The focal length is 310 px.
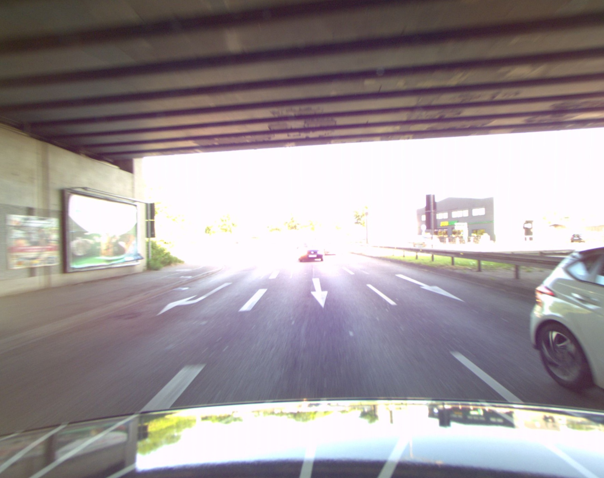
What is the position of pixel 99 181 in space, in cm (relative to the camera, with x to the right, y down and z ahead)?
(-757, -217, 1244)

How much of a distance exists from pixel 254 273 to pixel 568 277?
1379 cm

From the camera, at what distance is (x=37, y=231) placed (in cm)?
976

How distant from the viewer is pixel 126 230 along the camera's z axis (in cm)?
1365

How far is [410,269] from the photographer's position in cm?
1430

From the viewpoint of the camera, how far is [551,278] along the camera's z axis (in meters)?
3.06

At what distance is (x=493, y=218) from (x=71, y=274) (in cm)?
5153

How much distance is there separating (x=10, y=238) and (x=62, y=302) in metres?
2.30

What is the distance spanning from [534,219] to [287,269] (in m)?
48.6

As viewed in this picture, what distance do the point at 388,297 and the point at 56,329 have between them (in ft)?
23.7

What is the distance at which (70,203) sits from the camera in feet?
35.7

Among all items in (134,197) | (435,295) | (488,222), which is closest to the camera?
(435,295)

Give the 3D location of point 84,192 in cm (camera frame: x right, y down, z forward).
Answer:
(-699, -151, 1070)

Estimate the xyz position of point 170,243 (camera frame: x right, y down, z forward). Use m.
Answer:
(-21.39, 0.80, 53.19)

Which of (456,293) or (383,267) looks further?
(383,267)

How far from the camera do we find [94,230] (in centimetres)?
1193

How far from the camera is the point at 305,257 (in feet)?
67.1

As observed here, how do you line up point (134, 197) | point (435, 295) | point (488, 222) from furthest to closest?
1. point (488, 222)
2. point (134, 197)
3. point (435, 295)

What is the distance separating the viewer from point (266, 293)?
9645 mm

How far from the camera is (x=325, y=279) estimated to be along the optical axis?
12.3 meters

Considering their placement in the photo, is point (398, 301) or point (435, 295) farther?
point (435, 295)

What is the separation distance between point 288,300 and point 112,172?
31.7ft

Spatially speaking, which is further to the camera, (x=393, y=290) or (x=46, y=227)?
(x=46, y=227)
